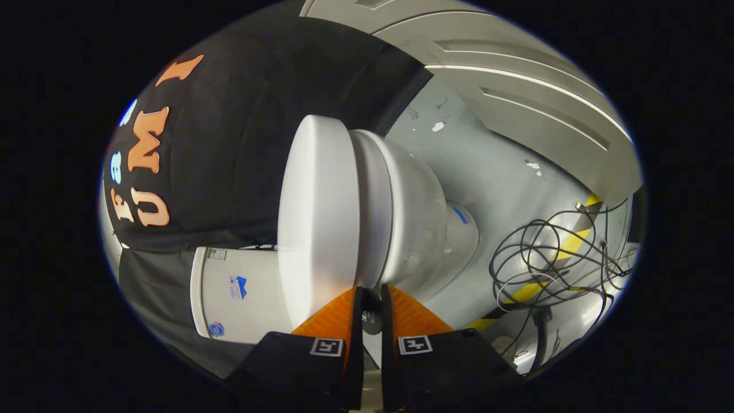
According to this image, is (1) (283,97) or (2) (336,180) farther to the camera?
(1) (283,97)

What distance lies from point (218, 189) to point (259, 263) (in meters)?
0.610

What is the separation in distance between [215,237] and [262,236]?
35.3 centimetres

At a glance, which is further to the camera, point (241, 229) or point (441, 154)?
point (241, 229)

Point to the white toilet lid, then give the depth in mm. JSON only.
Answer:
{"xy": [318, 218], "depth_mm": 113}

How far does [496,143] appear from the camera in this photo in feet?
1.311

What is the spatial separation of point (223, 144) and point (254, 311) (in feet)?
2.557

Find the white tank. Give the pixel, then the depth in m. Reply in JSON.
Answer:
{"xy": [240, 292], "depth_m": 0.384}

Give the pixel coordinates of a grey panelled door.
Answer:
(516, 86)

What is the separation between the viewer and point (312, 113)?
68.9 centimetres

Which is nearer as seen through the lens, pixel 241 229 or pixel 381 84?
pixel 381 84

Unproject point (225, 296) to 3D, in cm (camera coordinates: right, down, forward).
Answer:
(-40.5, 25.9, 34.8)

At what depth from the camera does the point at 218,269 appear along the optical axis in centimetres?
39.8

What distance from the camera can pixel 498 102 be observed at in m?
0.201

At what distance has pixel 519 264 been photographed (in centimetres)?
30.3

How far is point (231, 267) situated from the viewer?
430mm

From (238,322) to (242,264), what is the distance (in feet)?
0.702

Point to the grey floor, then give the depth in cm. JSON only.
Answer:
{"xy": [487, 172], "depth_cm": 42.3}

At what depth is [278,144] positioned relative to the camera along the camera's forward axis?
735 millimetres

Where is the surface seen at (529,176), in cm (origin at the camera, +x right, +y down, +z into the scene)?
(38.0, -10.3, 32.5)

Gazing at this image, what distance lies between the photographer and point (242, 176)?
76.5 cm
